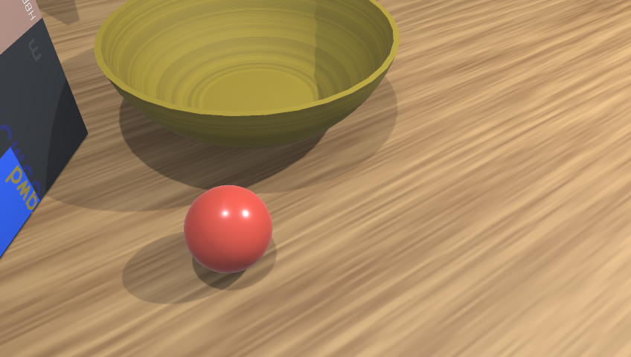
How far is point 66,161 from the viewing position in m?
0.236

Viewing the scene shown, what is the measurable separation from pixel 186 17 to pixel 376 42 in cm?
11.7

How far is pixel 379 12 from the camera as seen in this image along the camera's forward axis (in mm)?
263

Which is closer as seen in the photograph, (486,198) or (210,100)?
(486,198)

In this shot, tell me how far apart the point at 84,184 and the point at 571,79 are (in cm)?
29.0

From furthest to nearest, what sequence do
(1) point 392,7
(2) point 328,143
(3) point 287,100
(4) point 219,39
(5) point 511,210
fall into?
(1) point 392,7 → (4) point 219,39 → (3) point 287,100 → (2) point 328,143 → (5) point 511,210

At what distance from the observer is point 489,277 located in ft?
0.635

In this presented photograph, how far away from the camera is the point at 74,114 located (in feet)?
0.787

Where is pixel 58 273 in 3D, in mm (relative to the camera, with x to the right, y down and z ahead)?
(-103, 38, 191)

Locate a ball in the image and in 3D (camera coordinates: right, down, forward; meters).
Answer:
[228,229], at (-0.031, 0.018, 0.171)

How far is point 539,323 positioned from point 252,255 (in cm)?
11.1

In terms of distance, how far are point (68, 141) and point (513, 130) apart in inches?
9.18

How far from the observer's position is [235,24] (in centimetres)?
30.3

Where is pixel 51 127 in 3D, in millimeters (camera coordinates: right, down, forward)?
(-123, -24, 222)

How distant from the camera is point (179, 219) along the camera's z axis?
0.213 m

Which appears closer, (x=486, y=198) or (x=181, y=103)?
(x=486, y=198)

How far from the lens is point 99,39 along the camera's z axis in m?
0.231

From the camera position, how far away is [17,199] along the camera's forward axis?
7.96 inches
